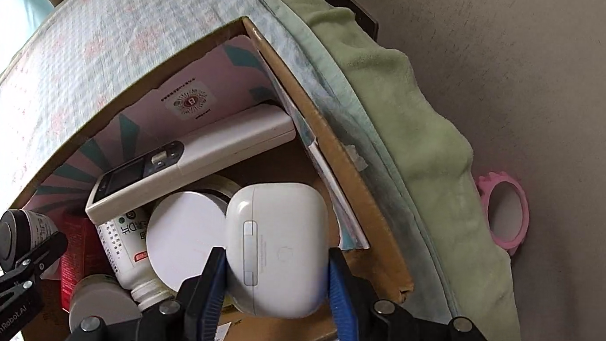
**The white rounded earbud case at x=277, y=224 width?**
0.041 m

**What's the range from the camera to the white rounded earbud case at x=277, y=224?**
0.107 m

